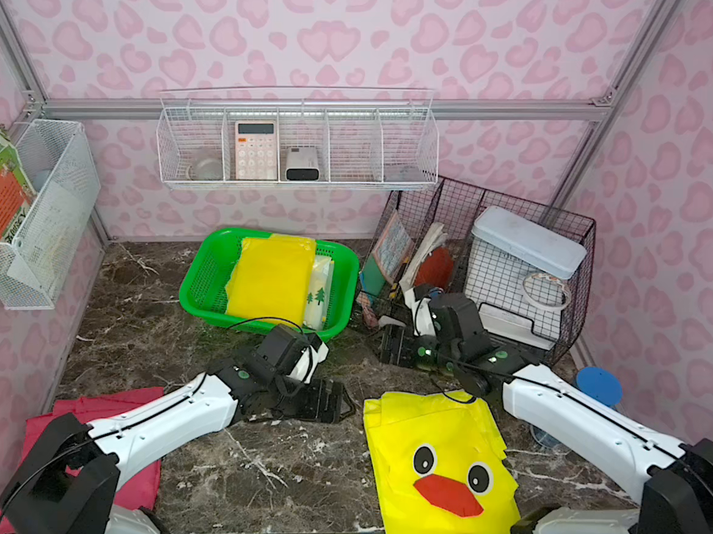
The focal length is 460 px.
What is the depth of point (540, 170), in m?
1.119
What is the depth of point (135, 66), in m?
0.924
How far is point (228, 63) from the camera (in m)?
0.924
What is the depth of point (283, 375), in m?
0.676
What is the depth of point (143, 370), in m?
0.989
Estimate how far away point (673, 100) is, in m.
0.842
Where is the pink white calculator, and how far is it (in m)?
(256, 143), 0.954 m
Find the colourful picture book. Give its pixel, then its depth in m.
(393, 248), 1.105 m
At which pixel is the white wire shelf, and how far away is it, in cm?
(233, 137), 94.8 cm
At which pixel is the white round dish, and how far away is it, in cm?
(208, 168), 94.5 cm
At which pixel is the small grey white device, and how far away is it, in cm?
(301, 163), 94.4 cm
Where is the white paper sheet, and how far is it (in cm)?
(43, 255), 84.2 cm
